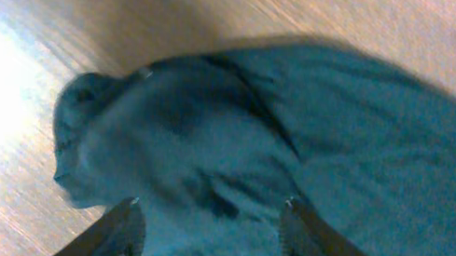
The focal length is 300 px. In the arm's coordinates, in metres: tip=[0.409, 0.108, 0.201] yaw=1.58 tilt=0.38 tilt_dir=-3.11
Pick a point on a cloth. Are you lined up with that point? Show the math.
Cloth: at (228, 131)
Where the gripper would land: (213, 129)
Gap right in the image ≈ 0.015 m
Gap up in the image ≈ -0.003 m
Image right, in the arm's axes = (cos(yaw), sin(yaw)) = (cos(1.58), sin(1.58)) = (-0.009, 1.000)
Image up, in the arm's axes = (-sin(yaw), cos(yaw)) = (-1.000, -0.009)
Move = gap right × image right + gap up × image up = 0.015 × (-0.009, 1.000) + (-0.003) × (-1.000, -0.009) = (0.003, 0.015) m
New position = tip + move = (0.409, 0.108) + (0.003, 0.015) = (0.412, 0.123) m
Distance to move = √(0.003² + 0.015²) = 0.015 m
Lined up (within 0.02 m)? 0.015 < 0.02, so yes
